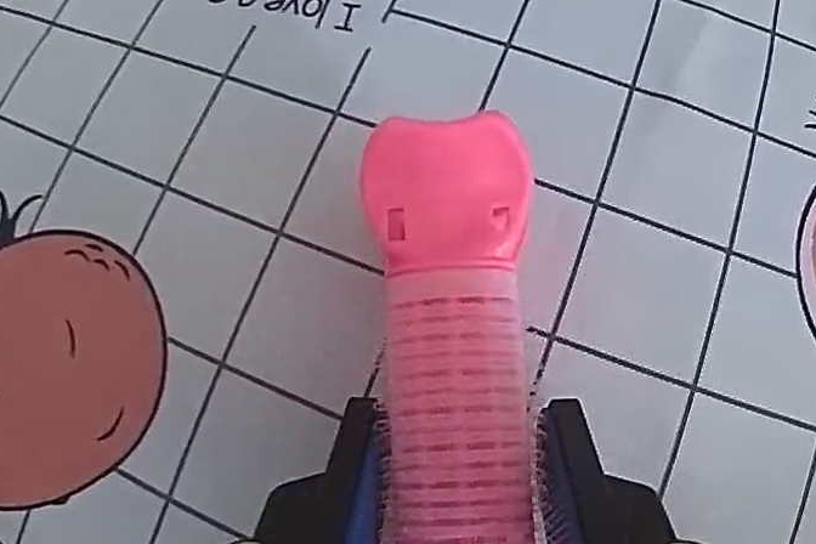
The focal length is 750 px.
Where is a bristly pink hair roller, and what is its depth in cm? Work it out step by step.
Location: (443, 193)
Edge pixels: (387, 459), (534, 448)
Apparent size = sqrt((534 - 387)**2 + (459 - 448)**2) = 147 px
Real size ~ 2.2 cm
Distance from the camera = focal length * real size / apparent size = 750 * 2.2 / 147 = 11.2 cm
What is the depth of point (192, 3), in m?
0.174
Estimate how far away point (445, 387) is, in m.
0.108
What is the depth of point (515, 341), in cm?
11.3
